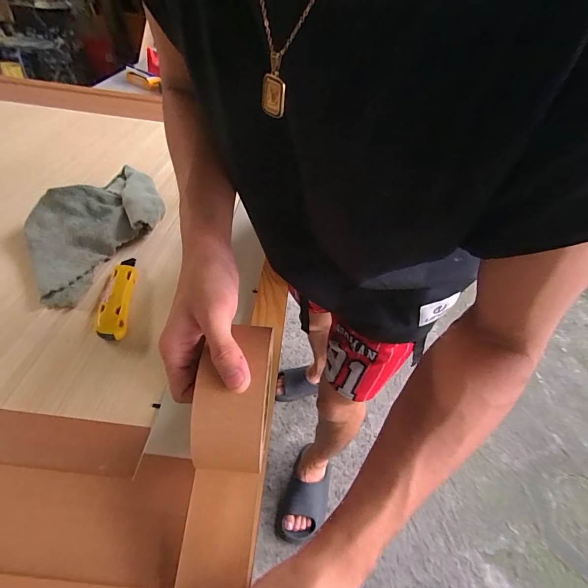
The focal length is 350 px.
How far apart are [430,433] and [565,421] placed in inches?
53.78

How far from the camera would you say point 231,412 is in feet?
0.792

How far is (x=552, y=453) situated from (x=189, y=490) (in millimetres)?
1297

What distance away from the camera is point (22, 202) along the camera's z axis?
2.001 feet

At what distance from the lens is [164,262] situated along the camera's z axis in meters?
0.529

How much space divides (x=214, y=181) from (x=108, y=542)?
0.312 m

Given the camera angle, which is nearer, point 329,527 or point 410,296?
point 329,527

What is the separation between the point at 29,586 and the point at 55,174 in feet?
2.228

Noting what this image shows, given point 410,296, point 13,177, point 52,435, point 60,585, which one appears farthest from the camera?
point 13,177

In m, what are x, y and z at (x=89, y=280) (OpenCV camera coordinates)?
(-0.274, -0.017, 0.474)

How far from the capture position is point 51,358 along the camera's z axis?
388mm

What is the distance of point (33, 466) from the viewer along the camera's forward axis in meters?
0.309

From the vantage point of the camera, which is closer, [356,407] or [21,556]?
[21,556]

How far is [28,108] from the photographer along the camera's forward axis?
0.847 meters

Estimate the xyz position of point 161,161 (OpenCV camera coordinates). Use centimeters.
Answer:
(-28.2, -28.1, 75.2)

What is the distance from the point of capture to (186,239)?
28.8 cm

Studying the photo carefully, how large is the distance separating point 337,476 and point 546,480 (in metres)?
0.666

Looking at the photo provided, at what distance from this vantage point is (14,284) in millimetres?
460

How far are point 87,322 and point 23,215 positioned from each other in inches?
12.34

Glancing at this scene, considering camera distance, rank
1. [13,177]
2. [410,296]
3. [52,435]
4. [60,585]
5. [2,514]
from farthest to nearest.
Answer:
[13,177] > [410,296] > [52,435] > [2,514] > [60,585]

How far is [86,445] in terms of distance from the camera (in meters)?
0.324

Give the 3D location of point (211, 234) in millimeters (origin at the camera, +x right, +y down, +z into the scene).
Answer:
(-66, -48, 283)

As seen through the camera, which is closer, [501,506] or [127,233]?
[127,233]
